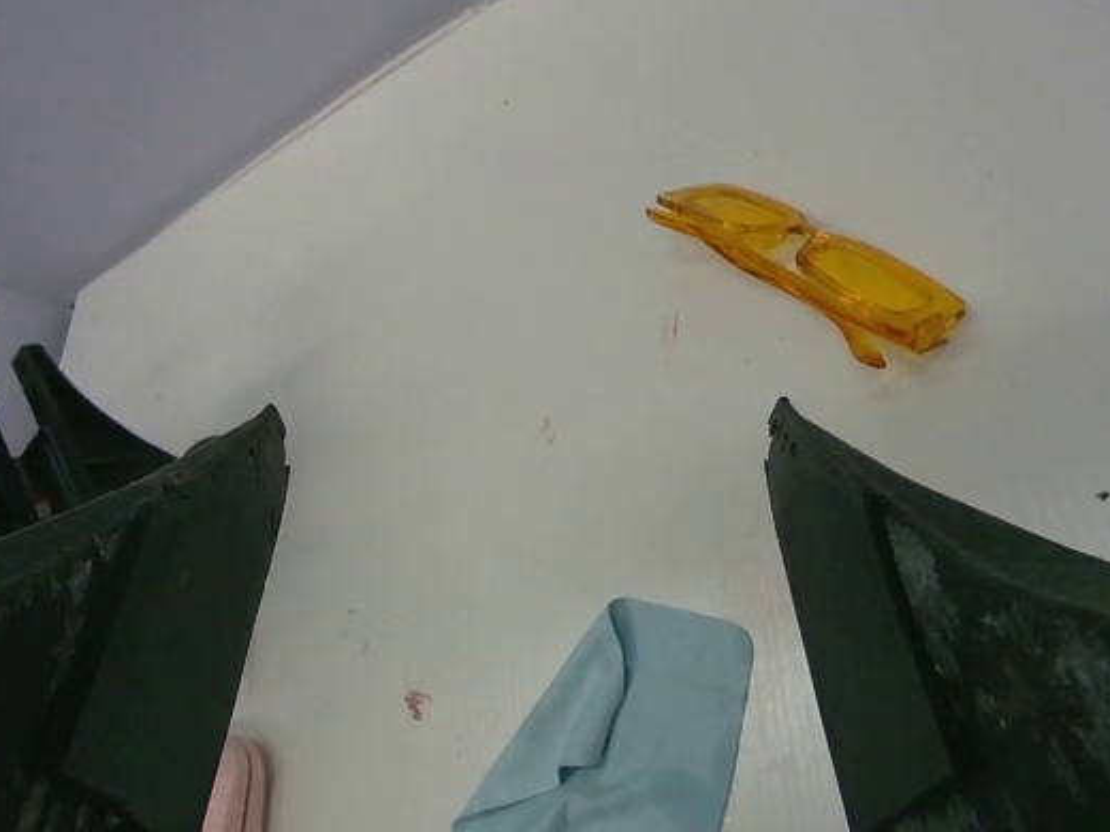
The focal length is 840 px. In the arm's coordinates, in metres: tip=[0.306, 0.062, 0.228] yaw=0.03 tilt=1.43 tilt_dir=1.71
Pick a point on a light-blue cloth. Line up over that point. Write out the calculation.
Light-blue cloth: at (626, 747)
Going straight down, the gripper lands at: (902, 616)
Error right in the picture ≈ -0.119 m
Error up in the picture ≈ -0.036 m
Picture right, in the arm's axes = (cos(yaw), sin(yaw)) = (cos(0.03), sin(0.03)) = (1.000, 0.030)
Picture up, in the arm's axes = (-sin(yaw), cos(yaw)) = (-0.030, 1.000)
Move = error right · picture right + error up · picture up = -0.119 · (1.000, 0.030) + (-0.036) · (-0.030, 1.000) = (-0.118, -0.040) m
Target = tip + move = (0.306, 0.062) + (-0.118, -0.040) = (0.188, 0.022) m
Length of the move = √((-0.118)² + (-0.040)²) = 0.125 m
Lined up already (within 0.02 m)? 0.125 ≥ 0.02, so no
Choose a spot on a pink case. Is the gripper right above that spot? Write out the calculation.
Pink case: at (242, 801)
Going straight down, the gripper lands at: (902, 616)
Error right in the picture ≈ -0.346 m
Error up in the picture ≈ -0.054 m
Picture right, in the arm's axes = (cos(yaw), sin(yaw)) = (cos(0.03), sin(0.03)) = (1.000, 0.030)
Picture up, in the arm's axes = (-sin(yaw), cos(yaw)) = (-0.030, 1.000)
Move = error right · picture right + error up · picture up = -0.346 · (1.000, 0.030) + (-0.054) · (-0.030, 1.000) = (-0.344, -0.064) m
Target = tip + move = (0.306, 0.062) + (-0.344, -0.064) = (-0.038, -0.002) m
Length of the move = √((-0.344)² + (-0.064)²) = 0.350 m
Lined up (within 0.02 m)? 0.350 ≥ 0.02, so no
